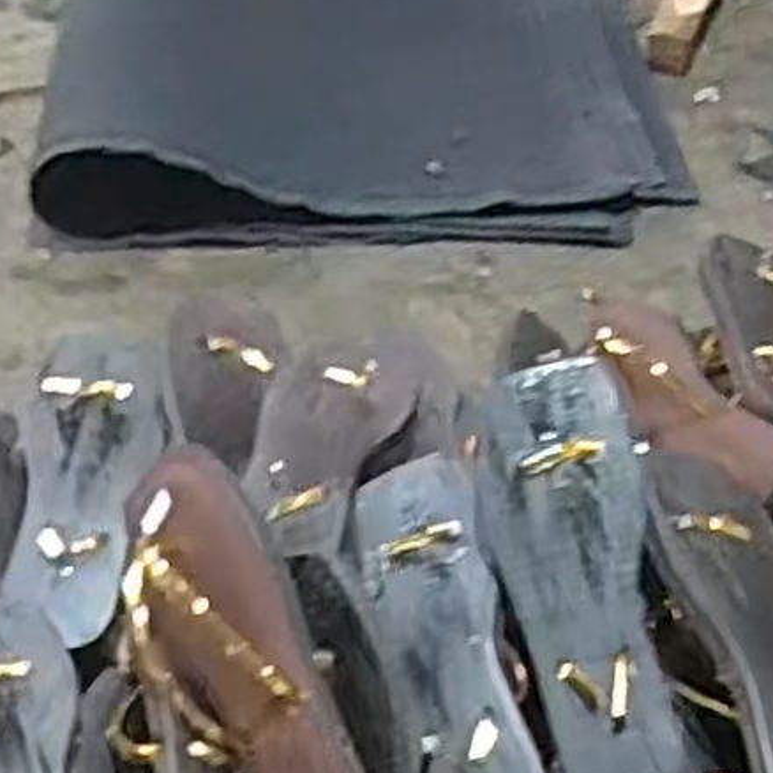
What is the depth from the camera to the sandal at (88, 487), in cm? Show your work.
Opposite edges: (154, 351), (64, 644)
Real span across the view: about 18.7 cm
Apparent span = sqrt((154 - 64)^2 + (644 - 351)^2) = 307 px
Focal length: about 1320 px
Depth = focal length * real span / apparent span = 1320 * 18.7 / 307 = 80.4 cm
